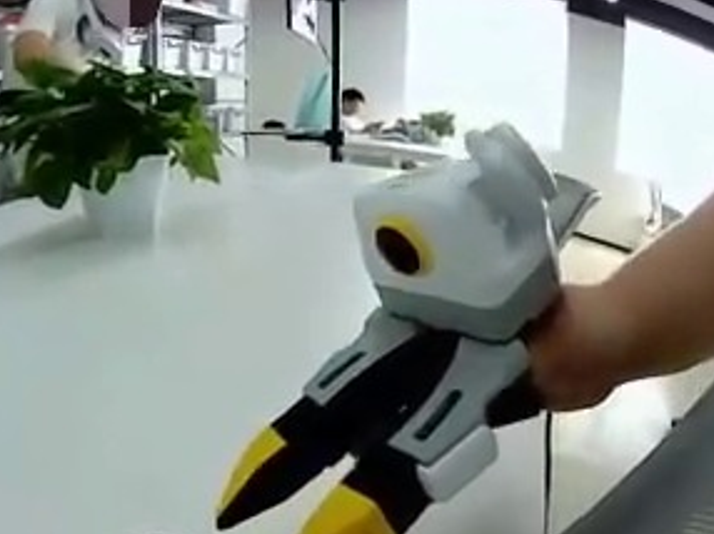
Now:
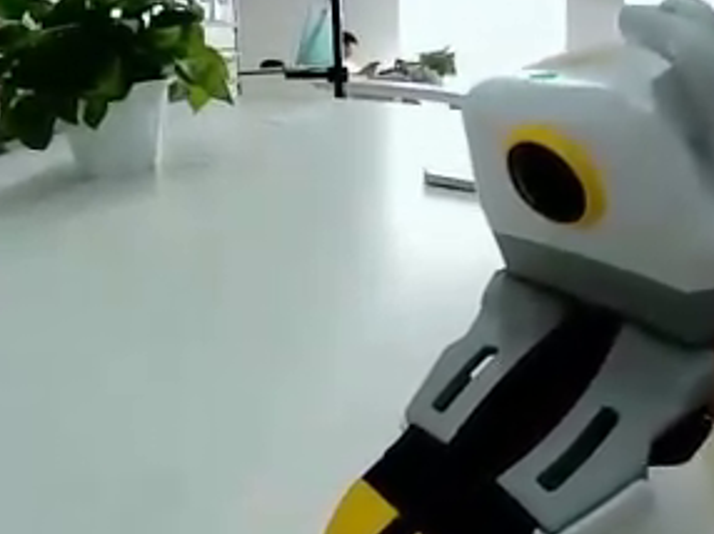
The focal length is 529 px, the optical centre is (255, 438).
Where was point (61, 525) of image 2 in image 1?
[66, 491]
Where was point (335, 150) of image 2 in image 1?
[318, 214]
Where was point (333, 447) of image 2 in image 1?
hidden
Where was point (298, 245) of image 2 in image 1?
[257, 311]
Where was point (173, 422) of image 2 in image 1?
[145, 434]
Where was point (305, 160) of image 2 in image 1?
[282, 232]
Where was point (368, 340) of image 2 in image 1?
[290, 386]
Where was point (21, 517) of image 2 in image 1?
[40, 485]
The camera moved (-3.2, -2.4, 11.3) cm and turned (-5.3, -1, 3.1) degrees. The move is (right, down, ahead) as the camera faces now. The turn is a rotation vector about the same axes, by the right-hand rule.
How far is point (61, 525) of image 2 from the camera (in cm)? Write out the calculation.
Match in image 1: (66, 491)
Lens distortion: too large to triangulate
Depth by eye: about 19.4 cm
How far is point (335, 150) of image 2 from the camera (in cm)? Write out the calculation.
Match in image 1: (318, 214)
Lens distortion: too large to triangulate
Depth by eye: about 70.5 cm
